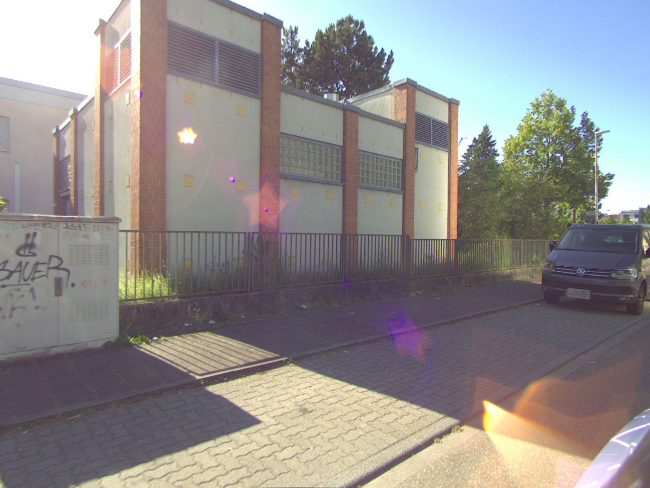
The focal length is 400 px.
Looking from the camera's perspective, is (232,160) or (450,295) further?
(450,295)

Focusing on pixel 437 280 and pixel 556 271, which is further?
pixel 437 280

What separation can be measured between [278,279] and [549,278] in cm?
640

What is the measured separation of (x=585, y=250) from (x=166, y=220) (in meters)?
9.28

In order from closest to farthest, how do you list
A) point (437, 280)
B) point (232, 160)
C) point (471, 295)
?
point (232, 160) < point (471, 295) < point (437, 280)

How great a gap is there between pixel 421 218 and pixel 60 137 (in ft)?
40.6

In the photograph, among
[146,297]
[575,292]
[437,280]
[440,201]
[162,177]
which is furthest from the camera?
[440,201]

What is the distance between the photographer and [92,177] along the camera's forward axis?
9810mm

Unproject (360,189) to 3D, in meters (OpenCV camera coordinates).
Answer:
(0.99, -1.50, 11.56)

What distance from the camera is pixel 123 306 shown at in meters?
5.63

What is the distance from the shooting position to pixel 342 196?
36.2ft

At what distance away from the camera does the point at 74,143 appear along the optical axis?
11087 millimetres

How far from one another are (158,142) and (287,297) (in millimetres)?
3735

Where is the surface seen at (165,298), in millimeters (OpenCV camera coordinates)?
(-2545, 841, 6286)

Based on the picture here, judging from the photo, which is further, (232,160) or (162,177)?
(232,160)

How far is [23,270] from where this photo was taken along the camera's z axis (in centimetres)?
427

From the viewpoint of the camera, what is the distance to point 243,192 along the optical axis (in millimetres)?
8882

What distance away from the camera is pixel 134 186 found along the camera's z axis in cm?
736

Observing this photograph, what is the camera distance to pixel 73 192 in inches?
438

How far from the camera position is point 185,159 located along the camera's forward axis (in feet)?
25.9

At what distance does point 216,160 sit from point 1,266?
4.83 m

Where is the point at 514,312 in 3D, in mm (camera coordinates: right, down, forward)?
(3928, 1366, 8669)

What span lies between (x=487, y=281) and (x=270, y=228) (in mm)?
7827
